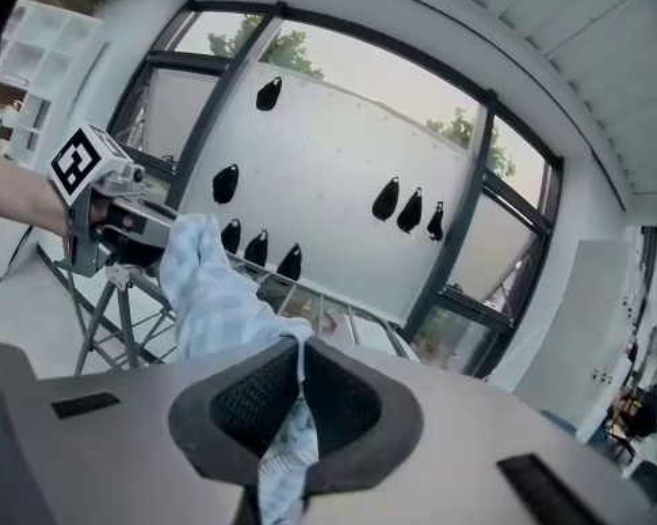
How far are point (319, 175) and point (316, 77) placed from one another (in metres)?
0.687

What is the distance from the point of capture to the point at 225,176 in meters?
1.078

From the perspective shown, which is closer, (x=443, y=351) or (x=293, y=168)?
(x=293, y=168)

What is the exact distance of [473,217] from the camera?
1259mm

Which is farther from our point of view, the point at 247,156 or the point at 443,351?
the point at 443,351

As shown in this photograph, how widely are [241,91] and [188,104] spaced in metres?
0.452

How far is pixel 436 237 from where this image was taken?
1210 millimetres

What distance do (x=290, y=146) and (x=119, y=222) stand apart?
3.795 feet

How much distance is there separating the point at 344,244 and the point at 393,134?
29.68 inches

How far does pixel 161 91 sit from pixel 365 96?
1591 millimetres

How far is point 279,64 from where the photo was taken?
0.978m

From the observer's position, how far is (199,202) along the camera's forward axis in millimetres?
1111

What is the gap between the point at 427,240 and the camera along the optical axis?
1.242 metres

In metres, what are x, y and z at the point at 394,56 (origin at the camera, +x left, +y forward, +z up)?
(-0.530, 1.019, 1.438)

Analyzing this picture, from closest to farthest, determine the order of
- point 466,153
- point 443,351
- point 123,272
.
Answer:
point 123,272
point 466,153
point 443,351

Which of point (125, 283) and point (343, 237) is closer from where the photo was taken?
point (125, 283)

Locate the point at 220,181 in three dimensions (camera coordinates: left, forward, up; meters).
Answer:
(0.661, 1.083, 0.488)

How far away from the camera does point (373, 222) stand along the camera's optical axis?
120.3cm

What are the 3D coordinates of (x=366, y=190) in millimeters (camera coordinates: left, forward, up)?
(-232, 1166, 425)

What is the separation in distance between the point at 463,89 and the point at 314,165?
1283mm

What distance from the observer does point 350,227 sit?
120.1 cm

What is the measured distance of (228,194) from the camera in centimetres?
110.5

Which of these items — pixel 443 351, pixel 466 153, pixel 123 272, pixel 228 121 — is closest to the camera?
pixel 123 272
